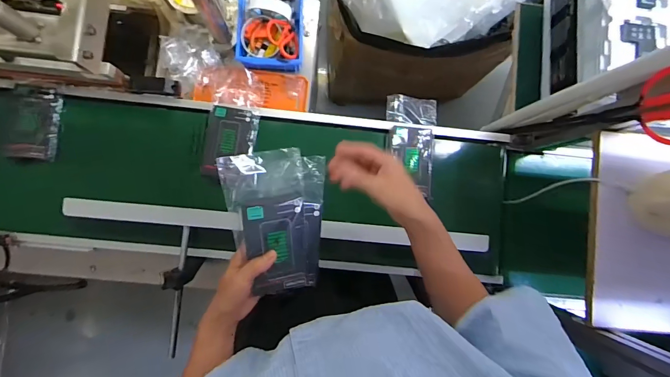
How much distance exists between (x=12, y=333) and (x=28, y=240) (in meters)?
0.94

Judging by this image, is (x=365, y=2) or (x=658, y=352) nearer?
(x=658, y=352)

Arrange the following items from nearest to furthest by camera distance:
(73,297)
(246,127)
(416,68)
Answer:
1. (246,127)
2. (416,68)
3. (73,297)

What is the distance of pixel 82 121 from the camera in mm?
700

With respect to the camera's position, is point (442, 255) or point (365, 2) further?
point (365, 2)

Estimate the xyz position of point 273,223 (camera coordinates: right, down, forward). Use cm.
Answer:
(-7.7, 4.3, 45.8)

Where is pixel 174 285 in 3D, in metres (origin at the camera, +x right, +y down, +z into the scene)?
(-0.264, 0.158, 0.600)

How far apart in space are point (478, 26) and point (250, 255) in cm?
92.0

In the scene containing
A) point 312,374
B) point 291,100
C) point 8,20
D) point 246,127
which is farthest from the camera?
point 291,100

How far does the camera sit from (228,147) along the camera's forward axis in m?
0.68

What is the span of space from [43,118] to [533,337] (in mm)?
845

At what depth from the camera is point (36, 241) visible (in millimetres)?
677

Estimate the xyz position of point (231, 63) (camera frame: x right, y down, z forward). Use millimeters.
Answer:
(-221, -267, 784)

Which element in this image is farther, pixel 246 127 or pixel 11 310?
pixel 11 310

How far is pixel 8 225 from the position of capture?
649mm

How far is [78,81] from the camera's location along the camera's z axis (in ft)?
2.17

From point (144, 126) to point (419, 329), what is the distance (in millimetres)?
657

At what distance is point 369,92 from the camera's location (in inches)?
56.67

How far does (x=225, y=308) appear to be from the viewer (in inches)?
17.68

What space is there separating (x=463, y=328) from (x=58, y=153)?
747 millimetres

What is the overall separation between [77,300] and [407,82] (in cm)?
153.8

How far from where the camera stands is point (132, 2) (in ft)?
2.31

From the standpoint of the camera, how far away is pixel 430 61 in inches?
48.52
